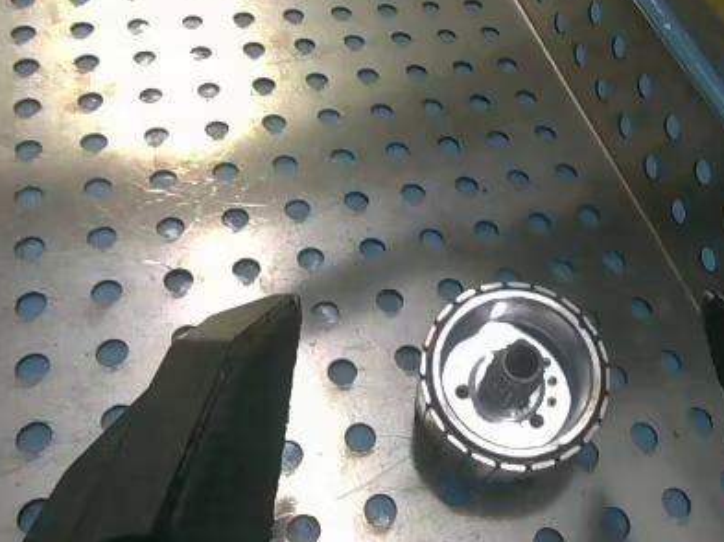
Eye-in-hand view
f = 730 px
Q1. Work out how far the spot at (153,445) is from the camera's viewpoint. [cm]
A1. 6.8

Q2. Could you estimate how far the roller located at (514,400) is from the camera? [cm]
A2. 13.4

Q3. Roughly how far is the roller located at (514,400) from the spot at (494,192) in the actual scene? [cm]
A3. 7.0

